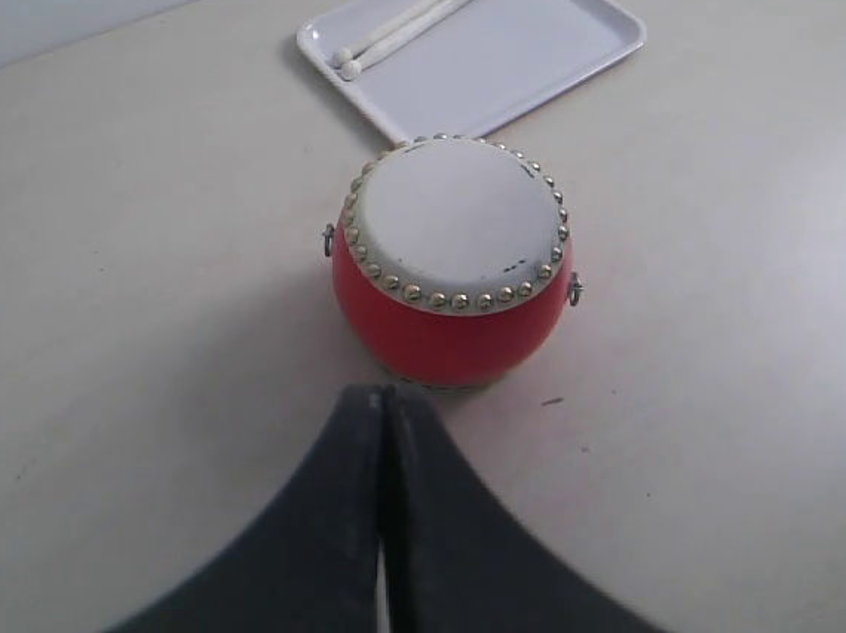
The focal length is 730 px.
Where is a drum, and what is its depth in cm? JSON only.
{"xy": [447, 246], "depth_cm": 37.3}
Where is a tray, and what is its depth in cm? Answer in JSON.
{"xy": [539, 33], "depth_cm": 63.3}
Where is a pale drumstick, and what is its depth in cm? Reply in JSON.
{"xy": [407, 33], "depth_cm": 62.2}
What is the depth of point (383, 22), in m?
0.64
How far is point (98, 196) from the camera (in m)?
0.53
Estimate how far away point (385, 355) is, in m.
0.41
